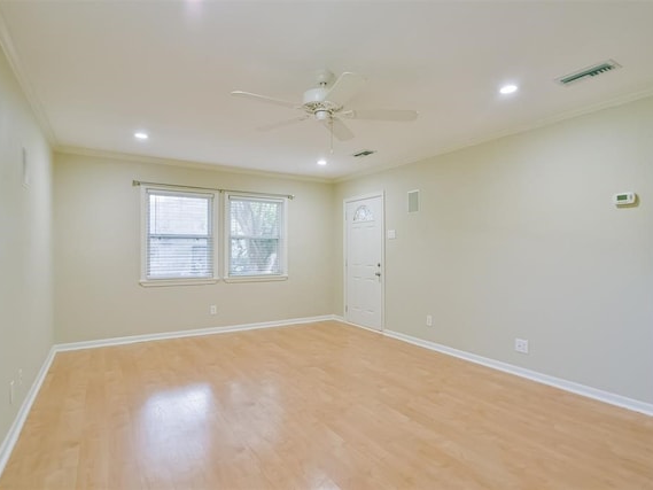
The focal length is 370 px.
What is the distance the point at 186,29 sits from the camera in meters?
2.13

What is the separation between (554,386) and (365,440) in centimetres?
213

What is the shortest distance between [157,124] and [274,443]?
10.4ft

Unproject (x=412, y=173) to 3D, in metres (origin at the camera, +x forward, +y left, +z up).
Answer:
(5.11, -1.20, 0.99)

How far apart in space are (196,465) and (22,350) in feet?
5.71

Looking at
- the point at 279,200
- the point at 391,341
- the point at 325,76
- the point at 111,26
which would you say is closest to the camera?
the point at 111,26

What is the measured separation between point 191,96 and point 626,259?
3863 mm

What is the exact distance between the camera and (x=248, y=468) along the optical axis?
2.14 m

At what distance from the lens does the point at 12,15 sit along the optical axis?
79.3 inches

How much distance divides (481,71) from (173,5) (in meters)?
2.05

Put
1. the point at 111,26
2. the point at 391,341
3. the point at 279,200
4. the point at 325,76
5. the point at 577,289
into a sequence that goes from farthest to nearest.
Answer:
the point at 279,200
the point at 391,341
the point at 577,289
the point at 325,76
the point at 111,26

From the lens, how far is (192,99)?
3110 mm

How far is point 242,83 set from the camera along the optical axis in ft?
9.20

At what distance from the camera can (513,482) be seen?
2.03m

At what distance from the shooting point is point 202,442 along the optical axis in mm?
2432

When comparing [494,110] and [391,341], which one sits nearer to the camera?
[494,110]

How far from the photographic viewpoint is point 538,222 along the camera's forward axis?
363cm

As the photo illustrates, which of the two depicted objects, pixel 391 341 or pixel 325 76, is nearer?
pixel 325 76

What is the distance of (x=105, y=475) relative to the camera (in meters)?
2.07

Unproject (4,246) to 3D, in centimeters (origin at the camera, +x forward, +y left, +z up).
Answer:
(231, 204, -1)

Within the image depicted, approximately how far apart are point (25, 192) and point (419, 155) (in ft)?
13.9

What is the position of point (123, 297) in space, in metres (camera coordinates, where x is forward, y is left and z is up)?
(4.91, 2.73, -0.71)

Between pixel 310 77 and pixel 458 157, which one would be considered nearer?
pixel 310 77
